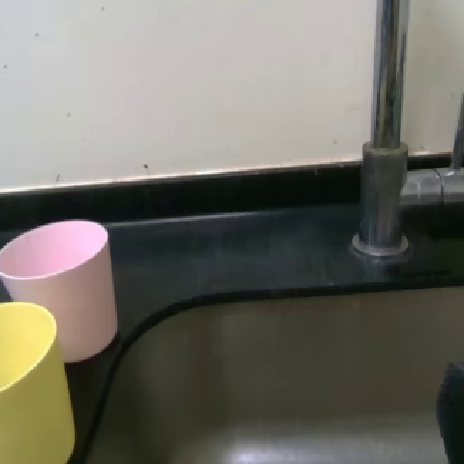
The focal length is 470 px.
(1) would 1.5 inches of forward travel leave the gripper short of the yellow cup at pixel column 26, row 430
Solution: yes
(2) Find the left/right offset of the faucet at pixel column 393, row 187 relative to the tips of the gripper. Report lengths in inches. Roughly is fine.
Solution: right: 6 inches
(3) Lining up with the yellow cup at pixel column 26, row 430 — what's the left/right and up/down move for the gripper? Report lengths in inches. Roughly is fine.
Solution: left: 4 inches, down: 5 inches
